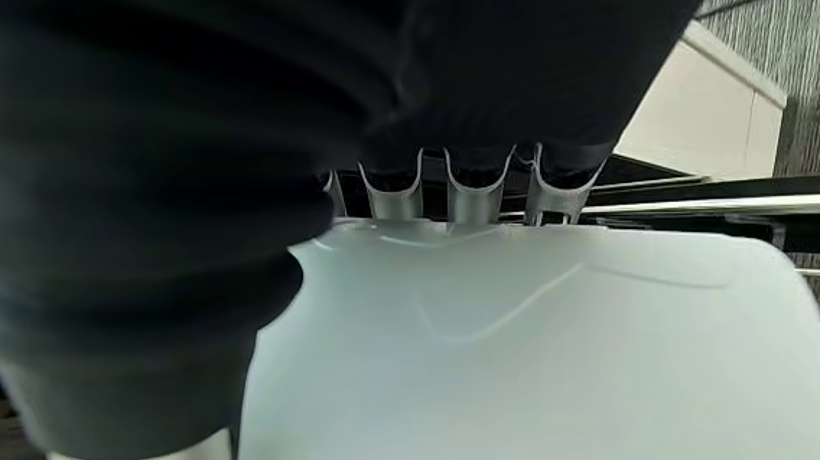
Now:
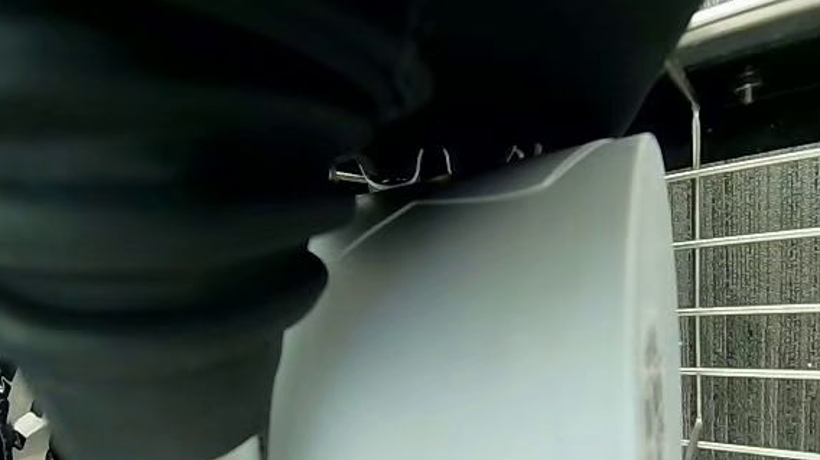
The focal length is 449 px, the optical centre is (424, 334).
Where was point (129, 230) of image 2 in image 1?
on the gripper
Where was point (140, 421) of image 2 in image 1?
on the gripper
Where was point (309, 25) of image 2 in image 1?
on the gripper
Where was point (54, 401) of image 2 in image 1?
on the gripper
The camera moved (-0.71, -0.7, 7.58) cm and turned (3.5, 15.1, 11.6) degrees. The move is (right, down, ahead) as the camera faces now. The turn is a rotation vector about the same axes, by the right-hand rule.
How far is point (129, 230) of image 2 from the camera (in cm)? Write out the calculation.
Same point in image 1: it moves with the camera, so can't triangulate
Depth by eye ≈ 4.9 cm
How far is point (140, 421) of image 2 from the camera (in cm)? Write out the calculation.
Same point in image 1: it moves with the camera, so can't triangulate
Depth by eye ≈ 6.5 cm
